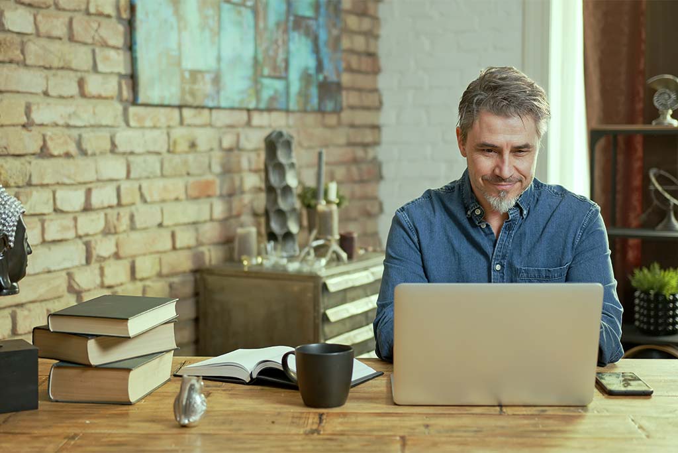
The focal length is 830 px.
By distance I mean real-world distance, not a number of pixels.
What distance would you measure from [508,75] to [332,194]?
151 cm

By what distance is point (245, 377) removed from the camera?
1563 mm

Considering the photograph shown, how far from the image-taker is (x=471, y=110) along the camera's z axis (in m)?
1.90

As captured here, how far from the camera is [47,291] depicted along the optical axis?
8.32 feet

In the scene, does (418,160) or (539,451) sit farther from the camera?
(418,160)

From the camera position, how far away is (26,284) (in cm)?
247

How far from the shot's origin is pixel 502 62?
3.91 meters

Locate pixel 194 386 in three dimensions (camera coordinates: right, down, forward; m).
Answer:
(-0.23, 0.26, 1.34)

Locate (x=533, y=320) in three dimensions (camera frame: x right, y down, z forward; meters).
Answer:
(0.31, 0.15, 1.33)

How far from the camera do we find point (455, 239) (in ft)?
6.48

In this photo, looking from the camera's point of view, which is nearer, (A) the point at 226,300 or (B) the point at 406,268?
(B) the point at 406,268

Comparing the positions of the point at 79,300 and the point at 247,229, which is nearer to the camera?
the point at 79,300

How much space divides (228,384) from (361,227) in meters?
2.59

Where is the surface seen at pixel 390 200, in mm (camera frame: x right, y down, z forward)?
(264, -131, 4211)

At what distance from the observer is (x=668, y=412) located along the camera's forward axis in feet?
4.54

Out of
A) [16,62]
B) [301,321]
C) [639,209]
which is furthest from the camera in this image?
[639,209]

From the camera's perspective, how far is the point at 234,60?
10.5ft

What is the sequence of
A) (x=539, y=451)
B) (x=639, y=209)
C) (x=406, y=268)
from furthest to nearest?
(x=639, y=209), (x=406, y=268), (x=539, y=451)

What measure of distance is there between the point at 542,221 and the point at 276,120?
175 cm

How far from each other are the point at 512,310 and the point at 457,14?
2907 mm

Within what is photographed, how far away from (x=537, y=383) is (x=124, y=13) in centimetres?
198

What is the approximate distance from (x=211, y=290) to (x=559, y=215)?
1.52m

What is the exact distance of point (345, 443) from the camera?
4.10 ft
